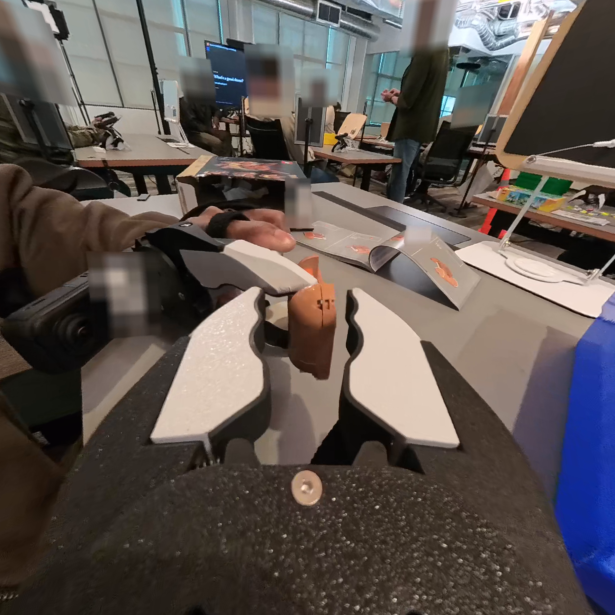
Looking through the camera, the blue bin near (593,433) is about 6.8 in away.
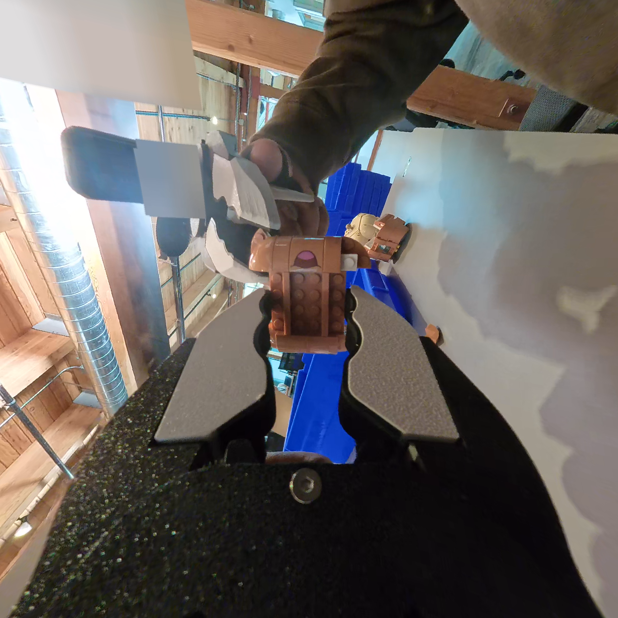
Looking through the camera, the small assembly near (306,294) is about 5.0 in away.
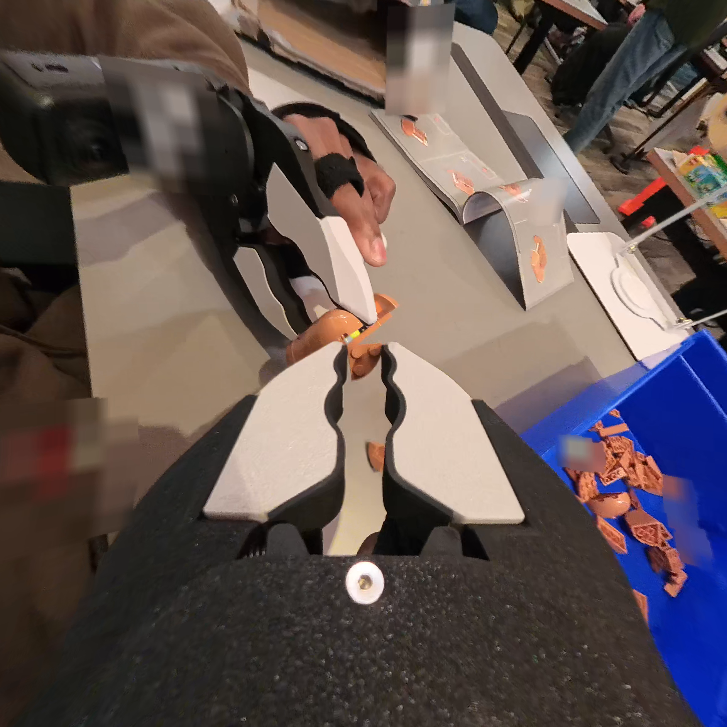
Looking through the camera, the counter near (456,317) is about 12.6 in away.
